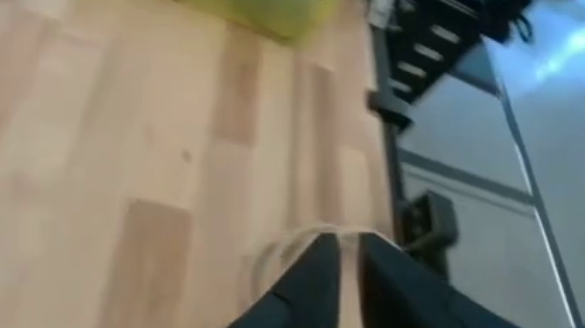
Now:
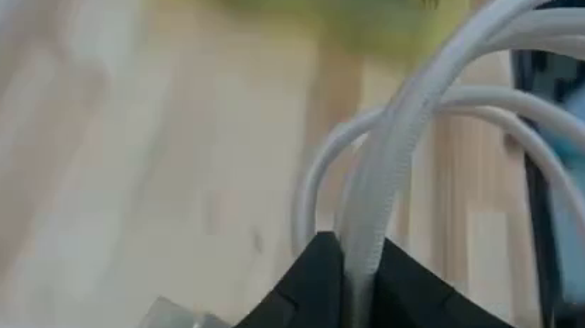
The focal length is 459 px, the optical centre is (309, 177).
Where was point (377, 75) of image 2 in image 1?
[272, 50]
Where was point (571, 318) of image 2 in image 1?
[411, 213]
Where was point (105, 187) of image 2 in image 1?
[61, 110]
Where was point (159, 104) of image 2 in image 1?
[101, 54]
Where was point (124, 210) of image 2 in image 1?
[79, 127]
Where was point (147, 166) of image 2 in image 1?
[95, 98]
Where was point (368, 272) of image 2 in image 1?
on the gripper
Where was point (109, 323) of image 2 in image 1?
[73, 204]
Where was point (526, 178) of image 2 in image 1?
[382, 128]
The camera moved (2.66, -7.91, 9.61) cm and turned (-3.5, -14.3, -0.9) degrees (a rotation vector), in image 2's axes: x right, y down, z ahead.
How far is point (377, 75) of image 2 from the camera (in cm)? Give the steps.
In image 1: (272, 50)
Lens distortion: small
Corrected for the turn = (272, 50) rotated by (3.5, 14.3, 0.9) degrees = (390, 18)
Disparity in y = 18 - 75 = -57 px
Pixels from centre = 18 - 177 = -159 px
Depth = (focal length × move down - pixels from centre × move ahead) / disparity = (459 × (-7.91) - (-159) × 9.61) / (-57) = (-3630.69 - (-1527.99)) / (-57) = -2102.7 / (-57) = 36.9 cm
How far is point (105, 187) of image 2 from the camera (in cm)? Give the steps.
In image 1: (61, 110)
Lens distortion: small
Corrected for the turn = (61, 110) rotated by (3.5, 14.3, 0.9) degrees = (193, 86)
Disparity in y = 86 - 187 = -101 px
Pixels from centre = 86 - 177 = -91 px
Depth = (focal length × move down - pixels from centre × move ahead) / disparity = (459 × (-7.91) - (-91) × 9.61) / (-101) = (-3630.69 - (-874.51)) / (-101) = -2756.18 / (-101) = 27.3 cm
